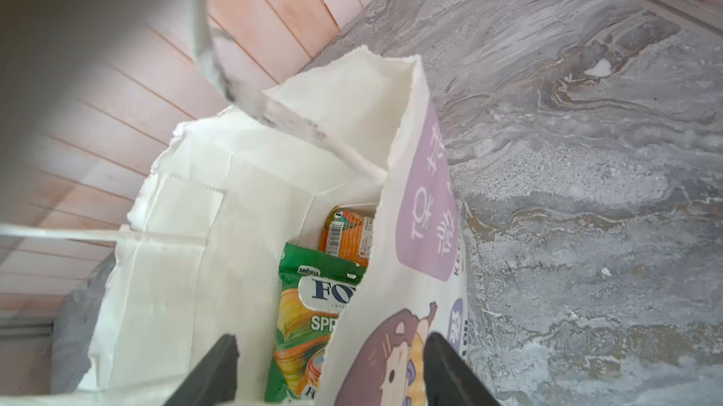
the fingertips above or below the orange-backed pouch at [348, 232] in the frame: below
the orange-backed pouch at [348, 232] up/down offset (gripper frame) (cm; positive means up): -9.5
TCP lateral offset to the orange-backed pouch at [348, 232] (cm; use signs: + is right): 1.4
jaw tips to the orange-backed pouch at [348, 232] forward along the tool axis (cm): 19.2
